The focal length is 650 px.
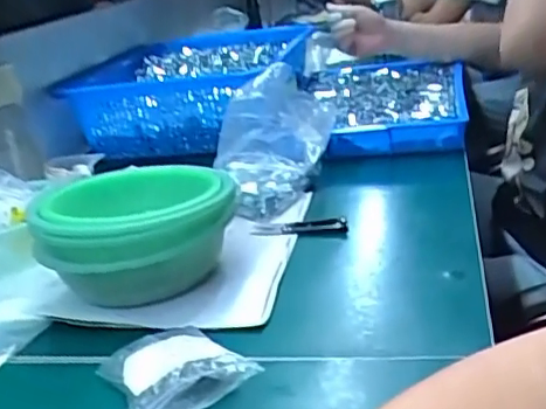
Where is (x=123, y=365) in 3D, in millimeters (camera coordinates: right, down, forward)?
(-110, 118, 481)

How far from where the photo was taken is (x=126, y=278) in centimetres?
56.6

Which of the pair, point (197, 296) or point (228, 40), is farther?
point (228, 40)

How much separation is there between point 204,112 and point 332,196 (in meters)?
0.258

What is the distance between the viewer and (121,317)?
22.48 inches

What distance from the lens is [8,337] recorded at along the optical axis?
568 millimetres

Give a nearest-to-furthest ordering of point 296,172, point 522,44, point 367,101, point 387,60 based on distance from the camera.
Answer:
point 522,44, point 296,172, point 367,101, point 387,60

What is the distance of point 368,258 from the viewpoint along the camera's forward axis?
0.623m

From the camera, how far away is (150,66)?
1.199 metres

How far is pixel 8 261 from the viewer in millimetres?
656

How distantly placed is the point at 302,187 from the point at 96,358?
347 mm

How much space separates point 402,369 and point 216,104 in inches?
22.84

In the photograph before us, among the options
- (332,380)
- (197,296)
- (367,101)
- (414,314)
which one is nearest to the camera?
(332,380)

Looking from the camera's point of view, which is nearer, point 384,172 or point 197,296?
point 197,296

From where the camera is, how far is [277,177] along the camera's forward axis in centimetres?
75.8

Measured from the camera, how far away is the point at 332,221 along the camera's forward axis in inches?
27.22

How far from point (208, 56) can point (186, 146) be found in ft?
1.013

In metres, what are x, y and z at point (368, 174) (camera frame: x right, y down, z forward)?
(0.122, -0.038, 0.834)

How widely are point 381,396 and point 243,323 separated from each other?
16.5 centimetres

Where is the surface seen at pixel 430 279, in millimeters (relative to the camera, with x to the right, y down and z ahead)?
(137, 66, 568)

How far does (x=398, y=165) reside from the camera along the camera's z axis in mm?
836

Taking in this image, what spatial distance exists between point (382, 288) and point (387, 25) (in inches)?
24.54

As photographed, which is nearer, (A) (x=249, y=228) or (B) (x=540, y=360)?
(B) (x=540, y=360)
